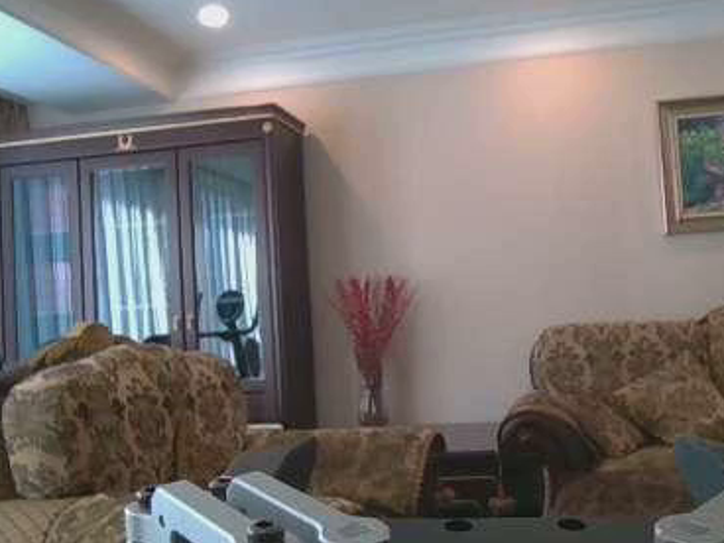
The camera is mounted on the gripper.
**the depth at the spot at pixel 463,81? Answer in meters. Round it. Just the number.**
3.9

**depth of the spot at pixel 583,101
Answer in meters. Round it. Just the number.**
3.7

**Give me the depth of the spot at pixel 522,386. Answer in meters. Round it. Just the number.**
3.7

**What's the range from the camera to the spot at pixel 394,6? Answer in meters. Round it. Just the number.**
3.7

**From where this photo was taken, how far away is the spot at pixel 16,85? Answer in meters. Round it. Just the number.**
4.1

**If I'm looking through this camera, how far away is the spot at pixel 107,211? Answer in meters. Round it. Just the number.**
3.9

**If I'm looking through this camera, how far away is the spot at pixel 453,303? Answer in meters. Round it. Just the number.**
3.8

